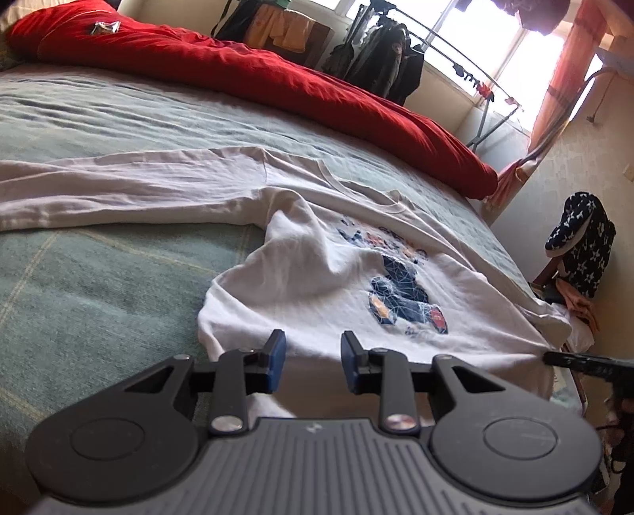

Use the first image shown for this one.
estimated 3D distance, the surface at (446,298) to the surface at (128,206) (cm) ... 35.3
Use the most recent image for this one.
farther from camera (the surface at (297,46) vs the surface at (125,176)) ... surface at (297,46)
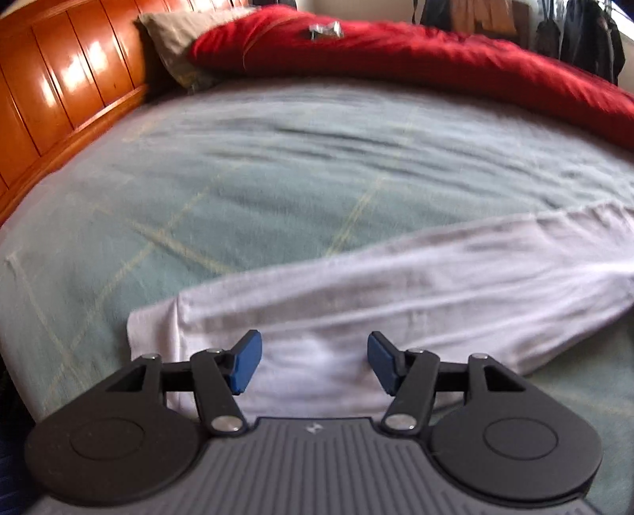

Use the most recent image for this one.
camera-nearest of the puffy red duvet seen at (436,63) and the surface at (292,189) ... surface at (292,189)
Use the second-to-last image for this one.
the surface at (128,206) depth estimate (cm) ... 21.5
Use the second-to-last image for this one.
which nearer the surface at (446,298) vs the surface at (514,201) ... surface at (446,298)
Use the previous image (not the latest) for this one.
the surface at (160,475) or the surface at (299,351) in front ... surface at (160,475)
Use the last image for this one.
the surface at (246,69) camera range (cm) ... 65.4
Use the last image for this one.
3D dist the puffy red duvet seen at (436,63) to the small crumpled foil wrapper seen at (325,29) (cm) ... 30.4
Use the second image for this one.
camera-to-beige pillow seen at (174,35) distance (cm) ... 63.9
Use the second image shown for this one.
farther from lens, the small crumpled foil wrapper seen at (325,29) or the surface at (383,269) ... small crumpled foil wrapper seen at (325,29)
